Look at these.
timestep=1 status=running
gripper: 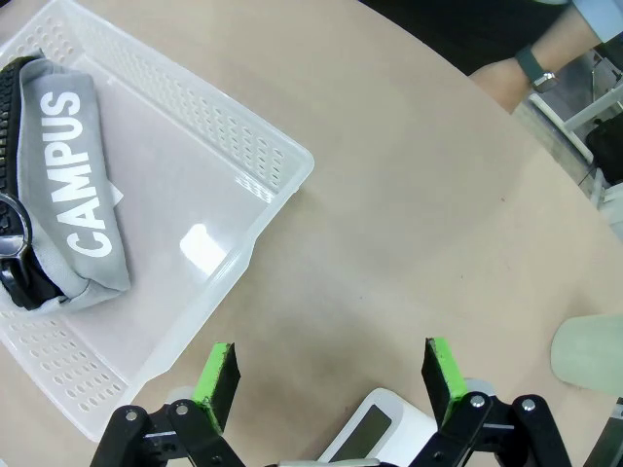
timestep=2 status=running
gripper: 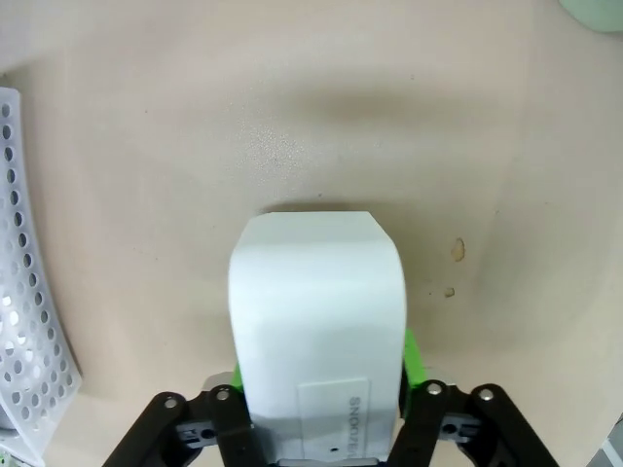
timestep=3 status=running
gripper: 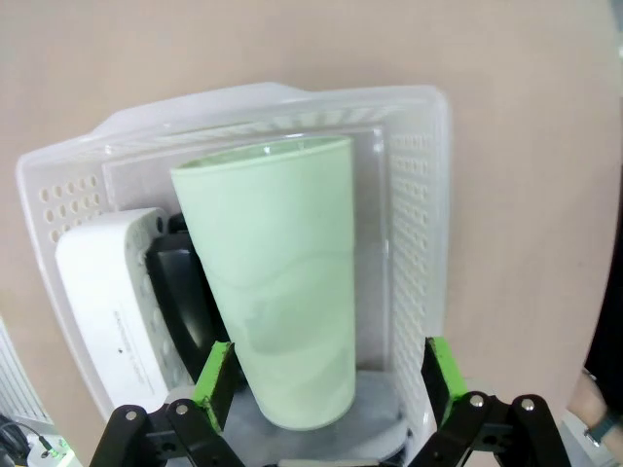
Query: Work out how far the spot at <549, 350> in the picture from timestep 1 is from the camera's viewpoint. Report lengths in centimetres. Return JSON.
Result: {"result_cm": 27.0}
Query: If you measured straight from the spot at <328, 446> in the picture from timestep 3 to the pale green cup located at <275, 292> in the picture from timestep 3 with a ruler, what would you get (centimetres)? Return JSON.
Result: {"result_cm": 11.1}
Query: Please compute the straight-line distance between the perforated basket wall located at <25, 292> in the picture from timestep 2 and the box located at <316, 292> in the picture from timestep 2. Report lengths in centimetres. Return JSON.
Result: {"result_cm": 17.2}
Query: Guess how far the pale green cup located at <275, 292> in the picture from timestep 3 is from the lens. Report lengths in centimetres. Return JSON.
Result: {"result_cm": 15.1}
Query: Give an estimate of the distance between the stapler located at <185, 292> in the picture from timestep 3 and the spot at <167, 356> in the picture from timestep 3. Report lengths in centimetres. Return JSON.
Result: {"result_cm": 4.3}
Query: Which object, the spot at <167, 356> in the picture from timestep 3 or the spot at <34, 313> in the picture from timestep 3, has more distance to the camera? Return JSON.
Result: {"result": "spot at <34, 313> in the picture from timestep 3"}
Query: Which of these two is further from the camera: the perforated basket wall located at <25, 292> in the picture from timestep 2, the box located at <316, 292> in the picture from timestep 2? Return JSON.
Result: {"result": "perforated basket wall"}
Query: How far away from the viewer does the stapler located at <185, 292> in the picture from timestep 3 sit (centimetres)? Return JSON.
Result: {"result_cm": 18.2}
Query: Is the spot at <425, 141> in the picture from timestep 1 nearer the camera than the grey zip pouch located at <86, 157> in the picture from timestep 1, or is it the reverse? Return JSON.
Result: {"result": "grey zip pouch located at <86, 157> in the picture from timestep 1"}
